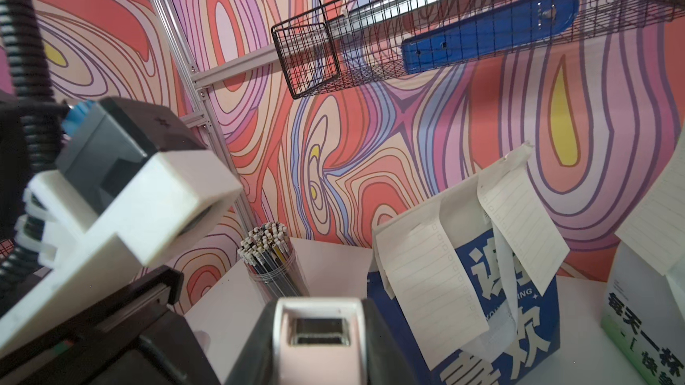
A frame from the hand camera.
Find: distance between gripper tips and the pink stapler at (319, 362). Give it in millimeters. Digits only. 16
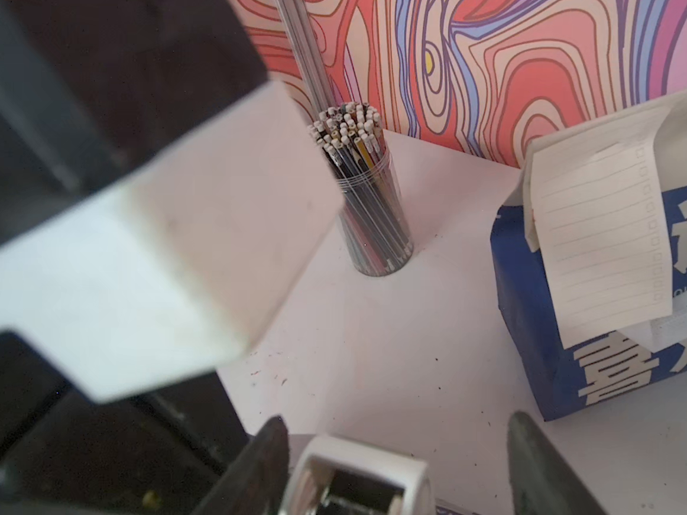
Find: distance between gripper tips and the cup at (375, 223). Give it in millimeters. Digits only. 358
